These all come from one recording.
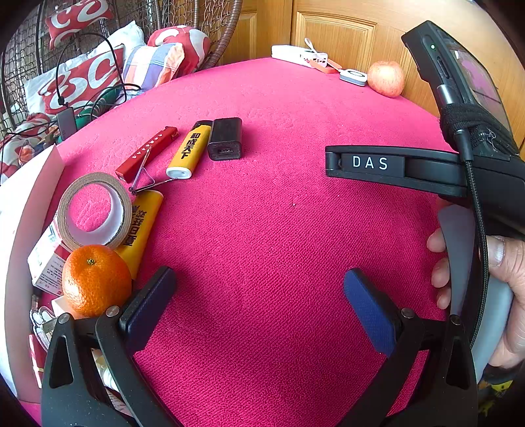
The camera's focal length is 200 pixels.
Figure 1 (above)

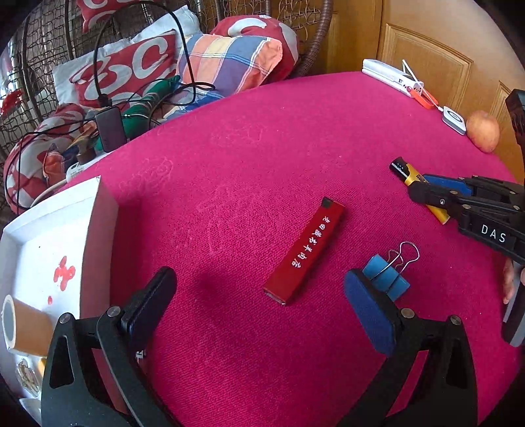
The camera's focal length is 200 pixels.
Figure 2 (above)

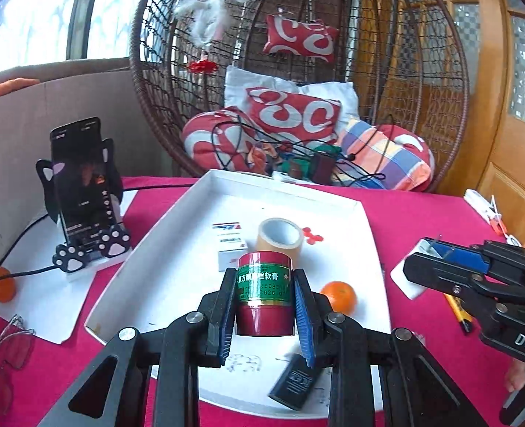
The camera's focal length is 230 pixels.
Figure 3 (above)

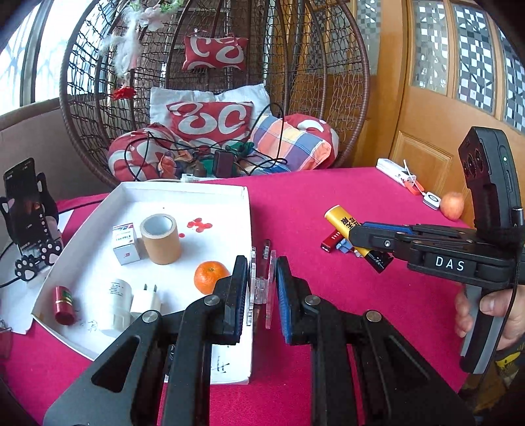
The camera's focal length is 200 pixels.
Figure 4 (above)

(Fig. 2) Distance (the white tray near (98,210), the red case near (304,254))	0.15 m
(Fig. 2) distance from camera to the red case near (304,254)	0.12 m
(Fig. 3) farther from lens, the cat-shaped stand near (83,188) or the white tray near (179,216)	the white tray
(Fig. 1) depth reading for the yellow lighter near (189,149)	0.16 m
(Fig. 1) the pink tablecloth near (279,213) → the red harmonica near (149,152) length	0.13 m
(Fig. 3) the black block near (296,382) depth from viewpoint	0.13 m
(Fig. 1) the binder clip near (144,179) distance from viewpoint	0.16 m
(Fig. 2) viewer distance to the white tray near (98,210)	0.12 m
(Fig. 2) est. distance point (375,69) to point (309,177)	0.41 m
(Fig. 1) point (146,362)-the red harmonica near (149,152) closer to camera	point (146,362)
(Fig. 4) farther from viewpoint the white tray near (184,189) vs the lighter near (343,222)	the white tray
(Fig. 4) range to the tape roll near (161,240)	0.21 m
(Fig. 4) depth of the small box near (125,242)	0.21 m
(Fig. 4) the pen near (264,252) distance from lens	0.27 m
